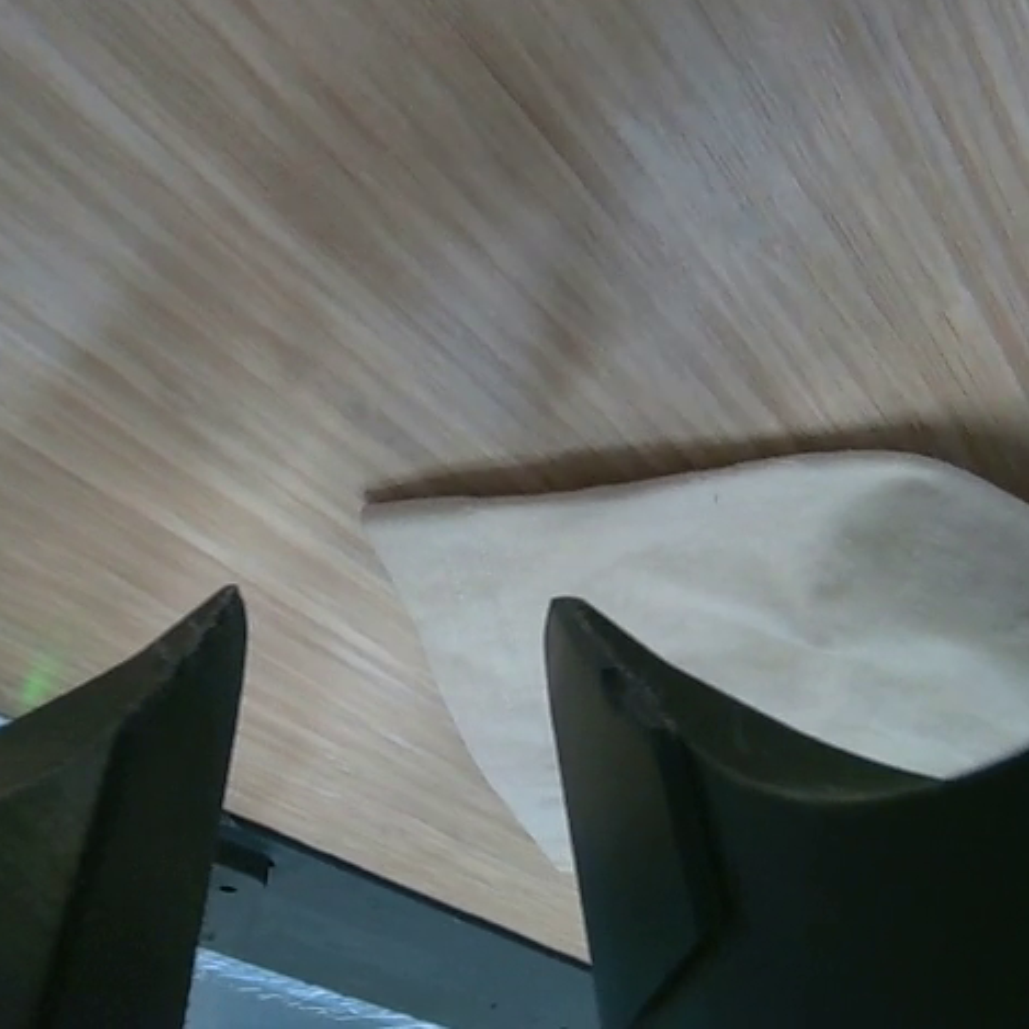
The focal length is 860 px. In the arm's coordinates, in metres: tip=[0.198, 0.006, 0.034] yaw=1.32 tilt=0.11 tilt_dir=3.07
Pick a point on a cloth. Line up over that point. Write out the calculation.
Cloth: at (880, 600)
Where the gripper would land: (405, 499)
Error right in the picture ≈ 0.104 m
Error up in the picture ≈ -0.026 m
Picture right, in the arm's axes = (cos(yaw), sin(yaw)) = (cos(1.32), sin(1.32)) = (0.248, 0.969)
Picture up, in the arm's axes = (-sin(yaw), cos(yaw)) = (-0.969, 0.248)
Move = error right * picture right + error up * picture up = 0.104 * (0.248, 0.969) + (-0.026) * (-0.969, 0.248) = (0.051, 0.094) m
New position = tip + move = (0.198, 0.006) + (0.051, 0.094) = (0.249, 0.100) m
Length of the move = sqrt(0.051^2 + 0.094^2) = 0.107 m
Lined up before the move (within 0.02 m)? 0.107 >= 0.02, so no
